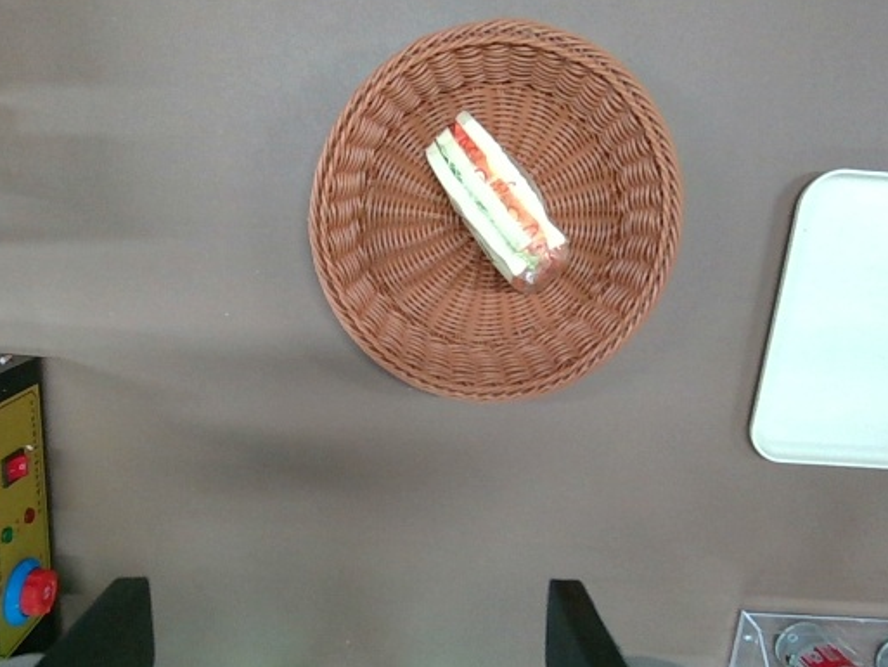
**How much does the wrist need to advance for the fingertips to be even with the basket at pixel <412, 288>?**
44.4 cm

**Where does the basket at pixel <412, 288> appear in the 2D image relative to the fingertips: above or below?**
Above

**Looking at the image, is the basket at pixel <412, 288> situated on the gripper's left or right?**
Right

